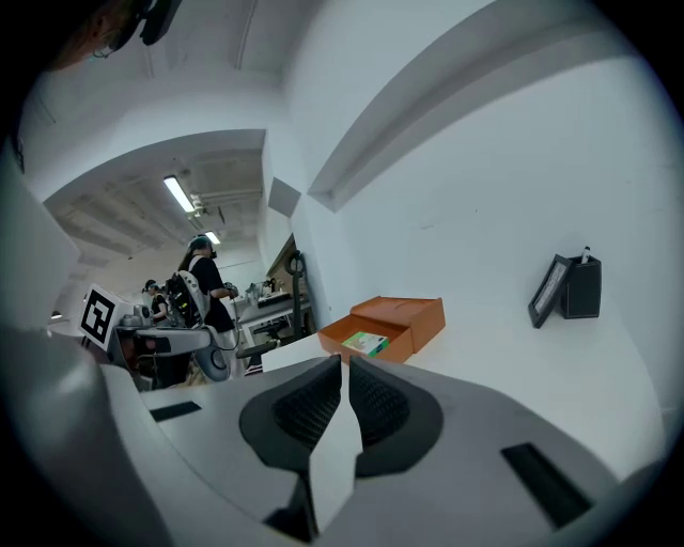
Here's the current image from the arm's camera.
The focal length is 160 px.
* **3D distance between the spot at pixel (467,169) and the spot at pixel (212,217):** 4698mm
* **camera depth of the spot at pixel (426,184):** 501mm
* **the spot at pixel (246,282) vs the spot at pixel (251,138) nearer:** The spot at pixel (251,138)
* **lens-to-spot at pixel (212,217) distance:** 3216mm
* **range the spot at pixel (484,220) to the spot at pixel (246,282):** 5572mm
